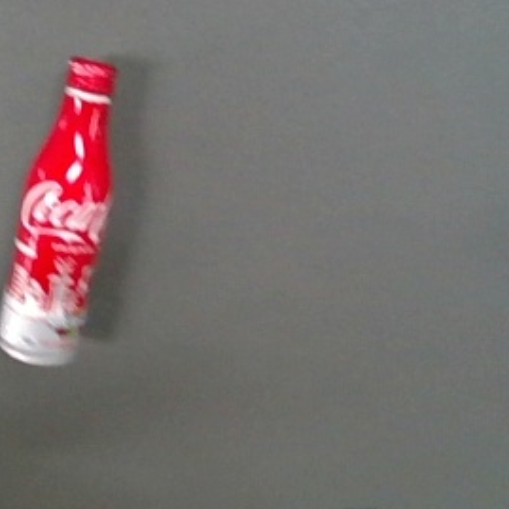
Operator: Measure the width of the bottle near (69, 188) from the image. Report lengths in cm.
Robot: 5.0 cm
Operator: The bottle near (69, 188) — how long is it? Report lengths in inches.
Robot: 7.3 in
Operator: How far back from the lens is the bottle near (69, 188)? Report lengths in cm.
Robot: 42.0 cm
